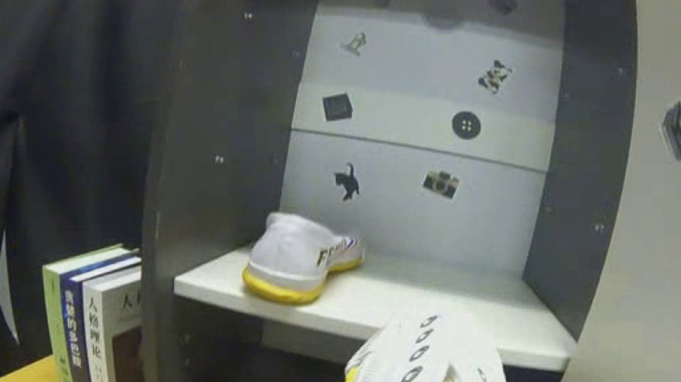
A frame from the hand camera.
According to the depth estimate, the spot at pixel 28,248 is 69.5 centimetres from the camera.
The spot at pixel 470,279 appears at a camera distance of 47.7 centimetres.
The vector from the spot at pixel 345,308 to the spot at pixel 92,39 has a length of 74.6 centimetres.
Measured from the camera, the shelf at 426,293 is 39.6 centimetres away.
